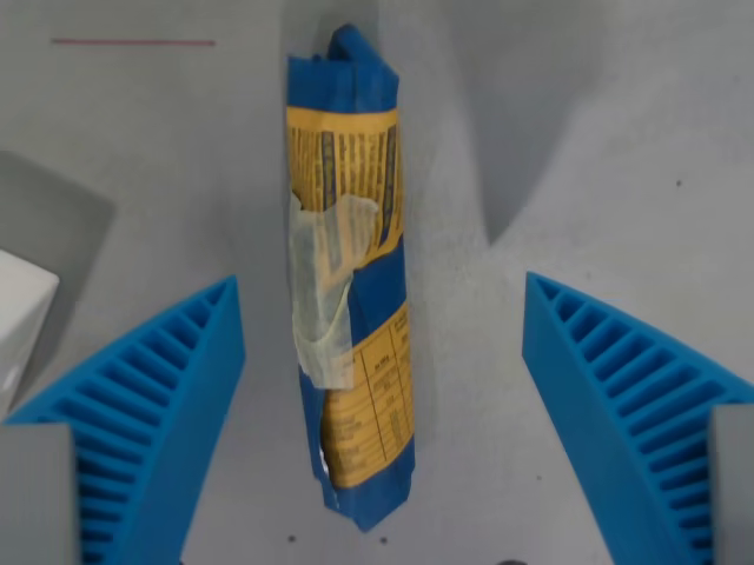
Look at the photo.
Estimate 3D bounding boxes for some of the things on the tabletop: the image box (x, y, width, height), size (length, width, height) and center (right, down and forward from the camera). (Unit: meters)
blue and yellow wrapper: [286, 26, 129, 505]; [0.151, 0.033, 0.037]; [-0.007, 0.006, 0.216] m

